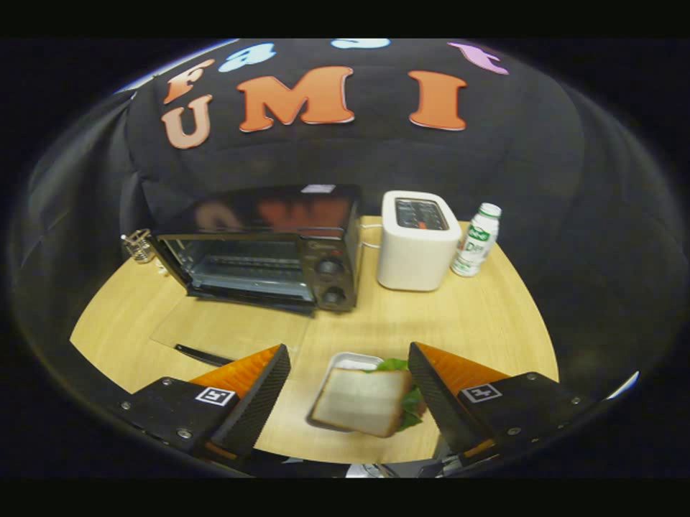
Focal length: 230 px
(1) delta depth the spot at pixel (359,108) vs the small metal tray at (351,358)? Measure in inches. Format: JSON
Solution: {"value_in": 6.7}
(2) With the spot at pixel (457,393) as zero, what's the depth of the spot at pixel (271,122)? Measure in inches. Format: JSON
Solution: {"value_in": 16.5}
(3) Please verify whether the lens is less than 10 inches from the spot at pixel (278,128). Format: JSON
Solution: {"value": false}
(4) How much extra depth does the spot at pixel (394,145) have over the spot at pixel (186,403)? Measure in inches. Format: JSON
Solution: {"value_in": 17.9}
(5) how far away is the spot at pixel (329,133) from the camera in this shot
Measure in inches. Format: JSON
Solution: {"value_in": 20.1}
